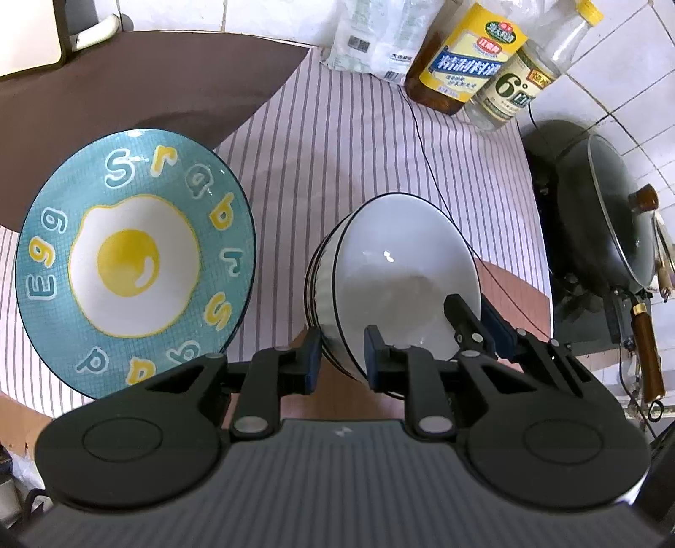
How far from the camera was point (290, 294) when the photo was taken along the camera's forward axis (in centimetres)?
24.3

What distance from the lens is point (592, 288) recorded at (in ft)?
1.166

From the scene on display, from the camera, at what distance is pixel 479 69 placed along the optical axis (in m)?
0.281

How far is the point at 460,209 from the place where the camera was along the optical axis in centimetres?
32.5

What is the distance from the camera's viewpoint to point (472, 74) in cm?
29.0

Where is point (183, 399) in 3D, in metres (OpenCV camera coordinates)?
(-0.038, 0.034, 0.064)

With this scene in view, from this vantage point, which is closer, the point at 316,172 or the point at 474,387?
the point at 474,387

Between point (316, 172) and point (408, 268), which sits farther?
point (316, 172)

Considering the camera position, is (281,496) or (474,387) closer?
(281,496)

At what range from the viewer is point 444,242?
0.621 feet

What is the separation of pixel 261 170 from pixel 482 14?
26.7 cm

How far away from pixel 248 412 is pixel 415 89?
1.253ft

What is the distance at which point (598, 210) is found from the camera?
0.297 m

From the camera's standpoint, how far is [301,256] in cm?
25.5

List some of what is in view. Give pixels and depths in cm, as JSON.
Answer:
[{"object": "striped cloth", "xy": [346, 139], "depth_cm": 30.2}]

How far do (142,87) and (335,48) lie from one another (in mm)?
218

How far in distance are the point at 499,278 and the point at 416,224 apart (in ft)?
0.629

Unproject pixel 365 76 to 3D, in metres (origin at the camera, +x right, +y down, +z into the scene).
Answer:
(0.029, -0.225, 0.340)
